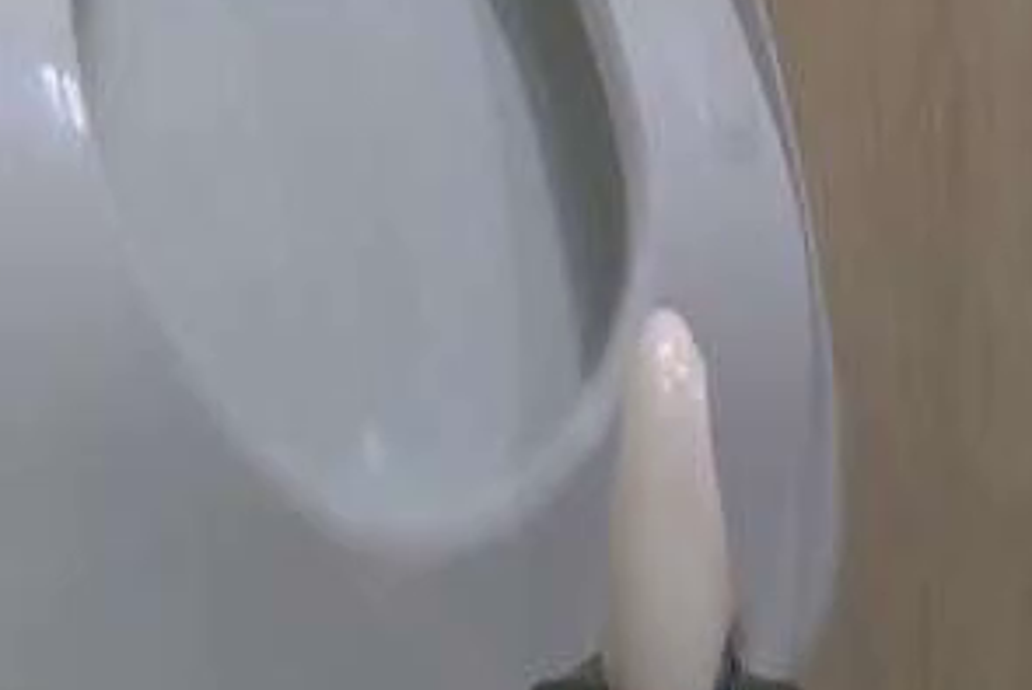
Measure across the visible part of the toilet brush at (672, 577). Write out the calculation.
Real size ≈ 2.0 cm
Endpoints: (610, 577), (729, 577)
Apparent size = 729 − 610 = 119 px
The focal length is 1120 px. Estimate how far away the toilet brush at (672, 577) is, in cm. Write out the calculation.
Depth = focal length × real size ÷ apparent size = 1120 × 2.0 ÷ 119 = 18.8 cm
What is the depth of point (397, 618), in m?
0.340
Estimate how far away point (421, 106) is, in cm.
43.5
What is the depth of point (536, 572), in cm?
37.3
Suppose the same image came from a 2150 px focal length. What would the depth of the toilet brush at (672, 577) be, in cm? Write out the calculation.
Depth = focal length × real size ÷ apparent size = 2150 × 2.0 ÷ 119 = 36.1 cm
